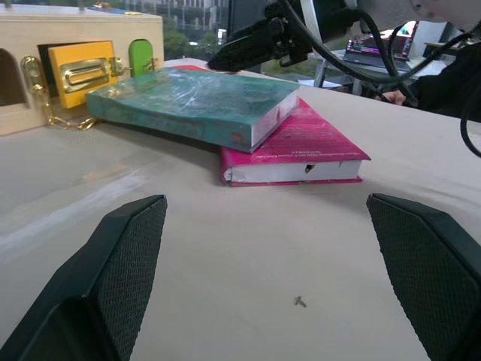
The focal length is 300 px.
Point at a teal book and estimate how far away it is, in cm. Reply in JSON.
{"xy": [229, 110], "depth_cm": 33.3}
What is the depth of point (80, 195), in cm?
25.6
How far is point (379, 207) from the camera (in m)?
0.10
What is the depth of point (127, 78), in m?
0.44
